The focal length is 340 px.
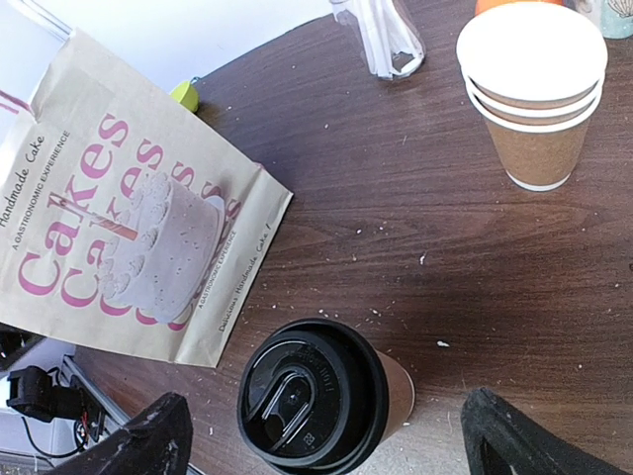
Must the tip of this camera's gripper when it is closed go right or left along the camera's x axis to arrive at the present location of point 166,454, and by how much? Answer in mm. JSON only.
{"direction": "left", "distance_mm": 46}

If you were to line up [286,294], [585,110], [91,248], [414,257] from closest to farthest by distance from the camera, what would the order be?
[585,110], [91,248], [414,257], [286,294]

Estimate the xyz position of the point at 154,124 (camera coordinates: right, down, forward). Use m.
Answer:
(-0.120, -0.079, 0.213)

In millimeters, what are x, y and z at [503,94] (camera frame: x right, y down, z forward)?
(91, -69, 140)

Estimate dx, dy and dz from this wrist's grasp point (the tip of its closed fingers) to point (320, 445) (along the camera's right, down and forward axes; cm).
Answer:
(-0.2, 4.0, 3.9)

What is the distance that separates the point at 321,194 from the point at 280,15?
0.436 metres

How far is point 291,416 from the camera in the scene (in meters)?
0.148

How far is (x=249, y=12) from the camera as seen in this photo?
1.800 ft

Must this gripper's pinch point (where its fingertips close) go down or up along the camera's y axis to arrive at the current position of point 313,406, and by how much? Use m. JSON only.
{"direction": "down", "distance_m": 0.025}

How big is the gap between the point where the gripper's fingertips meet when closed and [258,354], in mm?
91

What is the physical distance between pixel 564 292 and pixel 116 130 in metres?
0.324

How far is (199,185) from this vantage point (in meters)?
0.259

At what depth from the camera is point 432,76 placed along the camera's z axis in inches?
12.77

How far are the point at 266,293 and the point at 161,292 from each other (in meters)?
0.109

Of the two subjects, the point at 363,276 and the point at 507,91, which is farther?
the point at 363,276

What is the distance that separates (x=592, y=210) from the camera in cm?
19.1

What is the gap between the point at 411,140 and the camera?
30.7cm

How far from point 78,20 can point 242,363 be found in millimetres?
875

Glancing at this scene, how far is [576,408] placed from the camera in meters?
0.152

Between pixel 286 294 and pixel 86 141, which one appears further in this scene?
pixel 286 294

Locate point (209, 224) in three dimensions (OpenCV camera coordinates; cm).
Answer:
(-9.6, -0.9, 27.8)

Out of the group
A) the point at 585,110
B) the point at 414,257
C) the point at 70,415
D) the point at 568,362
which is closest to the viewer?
the point at 585,110

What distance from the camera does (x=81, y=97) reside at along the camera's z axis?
16.3 cm

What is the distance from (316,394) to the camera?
5.68 inches

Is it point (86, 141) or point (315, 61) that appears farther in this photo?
point (315, 61)

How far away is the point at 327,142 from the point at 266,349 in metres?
0.262

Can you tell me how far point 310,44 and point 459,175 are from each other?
37.3 cm
